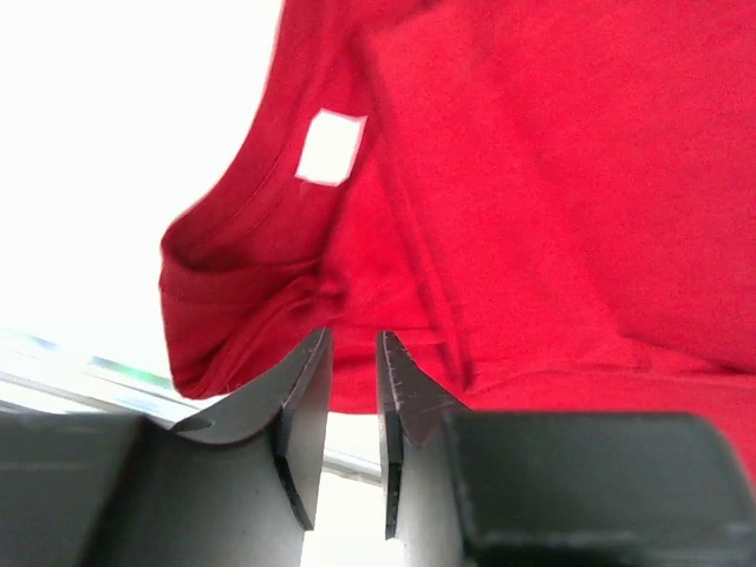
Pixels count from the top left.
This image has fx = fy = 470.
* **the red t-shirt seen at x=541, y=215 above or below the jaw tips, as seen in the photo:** Above.
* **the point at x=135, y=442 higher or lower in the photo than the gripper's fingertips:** Lower.
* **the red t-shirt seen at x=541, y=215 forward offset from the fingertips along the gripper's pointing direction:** 0.092 metres.
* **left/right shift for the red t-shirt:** Right 0.090 metres.
